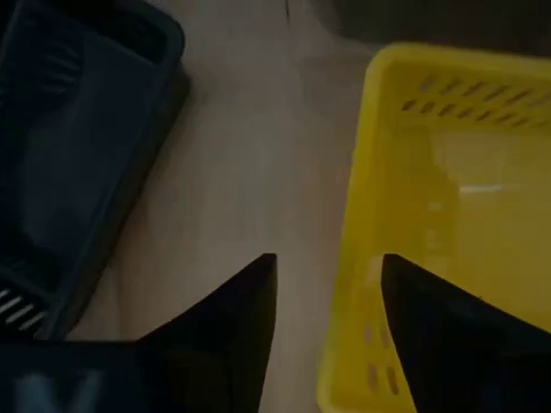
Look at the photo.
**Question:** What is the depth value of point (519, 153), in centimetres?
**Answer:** Its depth is about 14.5 centimetres.

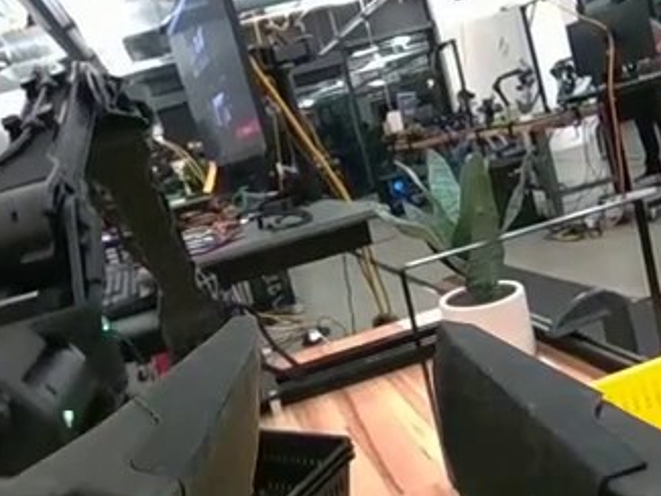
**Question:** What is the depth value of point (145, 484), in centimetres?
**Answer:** Its depth is about 5.5 centimetres.

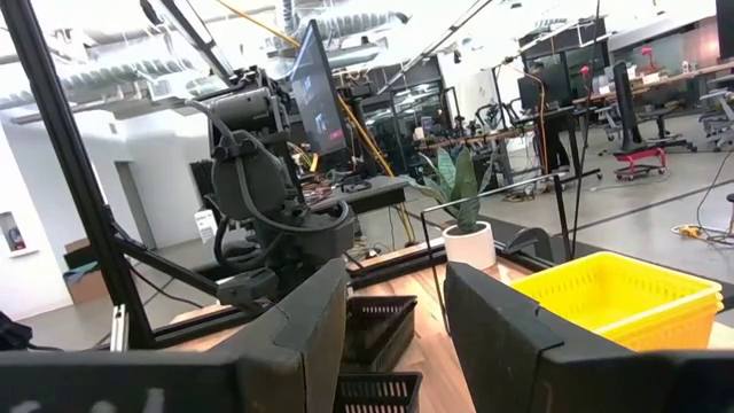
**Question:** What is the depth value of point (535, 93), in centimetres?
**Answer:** Its depth is about 435.6 centimetres.

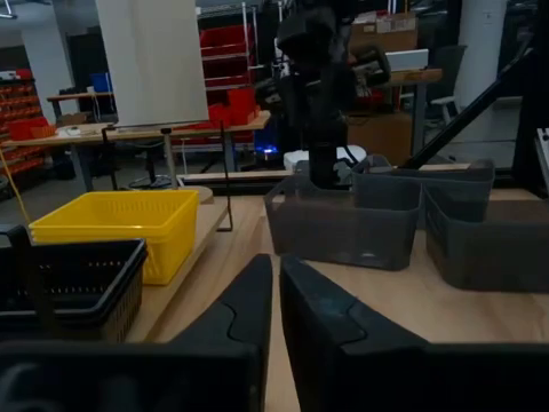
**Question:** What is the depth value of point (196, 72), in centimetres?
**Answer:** Its depth is about 59.9 centimetres.

